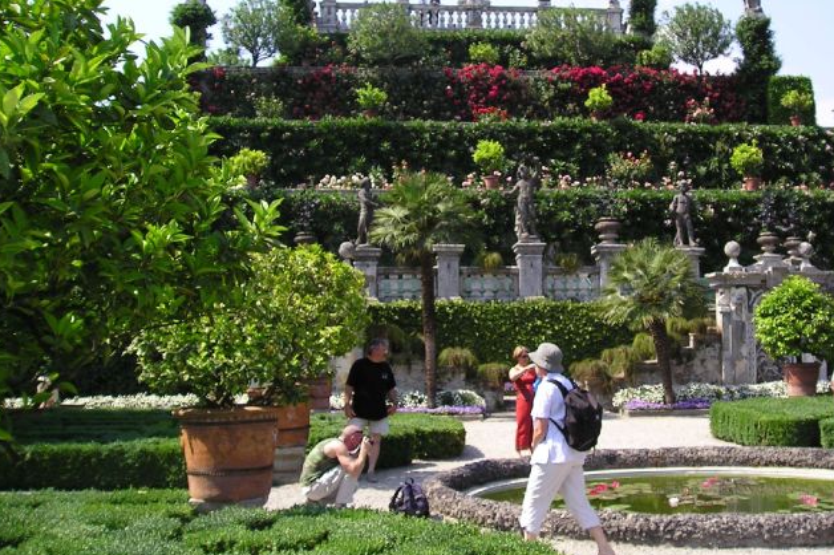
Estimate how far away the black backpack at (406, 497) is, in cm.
821.1
